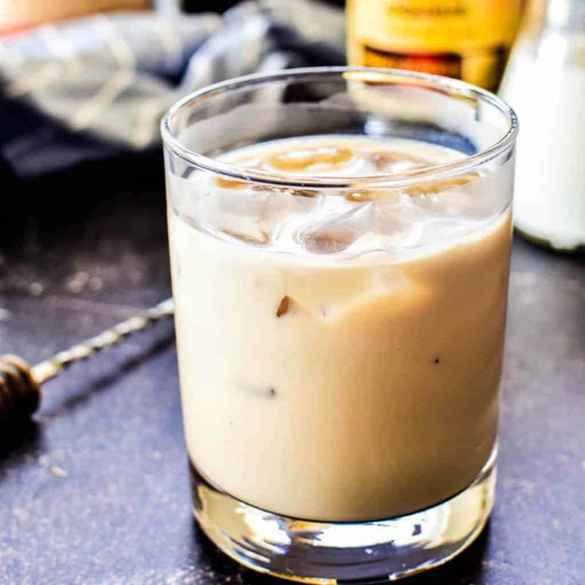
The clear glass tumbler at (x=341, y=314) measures 3.0 inches across.
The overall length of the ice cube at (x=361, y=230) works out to 1.1 inches.
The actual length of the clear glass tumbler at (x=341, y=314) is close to 4.7 inches.
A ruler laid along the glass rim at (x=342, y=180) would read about 3.1 inches.
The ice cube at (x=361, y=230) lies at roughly 13.2 inches from the camera.
